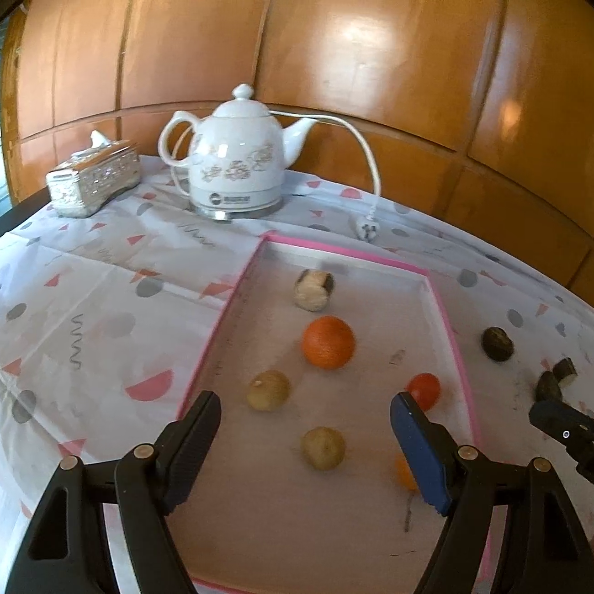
the partly hidden orange fruit at pixel 328,341 width, estimated:
0.038 m.
the yellowish fruit at pixel 270,388 breadth:
0.029 m.
the partly hidden orange fruit at pixel 328,341 depth from viewpoint:
0.189 m.
